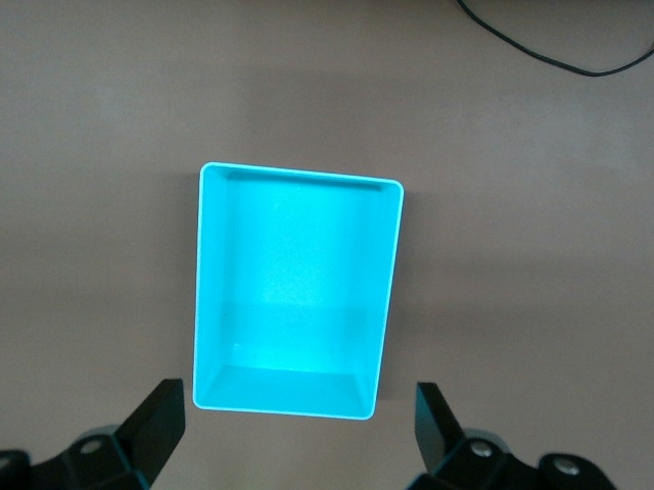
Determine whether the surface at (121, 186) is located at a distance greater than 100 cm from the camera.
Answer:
no
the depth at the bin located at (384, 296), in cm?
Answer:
Roughly 49.0 cm.
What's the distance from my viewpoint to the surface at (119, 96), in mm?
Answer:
Close to 532 mm.
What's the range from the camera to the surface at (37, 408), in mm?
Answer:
Roughly 615 mm from the viewpoint.
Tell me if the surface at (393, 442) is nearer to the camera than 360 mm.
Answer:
no
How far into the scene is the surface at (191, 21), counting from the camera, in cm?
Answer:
Its depth is about 51.7 cm.
